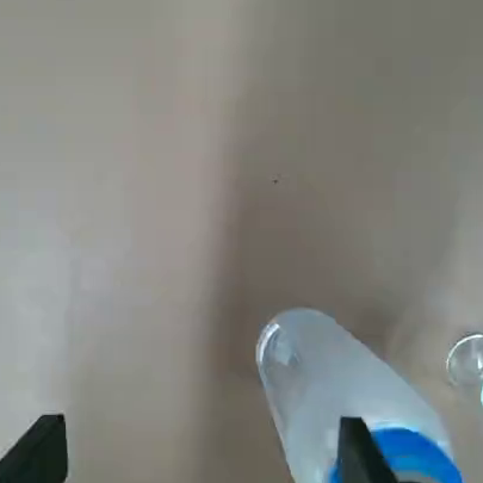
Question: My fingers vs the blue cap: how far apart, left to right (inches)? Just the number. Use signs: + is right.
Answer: 3.6

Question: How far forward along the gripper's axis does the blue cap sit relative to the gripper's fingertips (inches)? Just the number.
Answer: 2.3

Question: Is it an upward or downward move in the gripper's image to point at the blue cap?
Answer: down

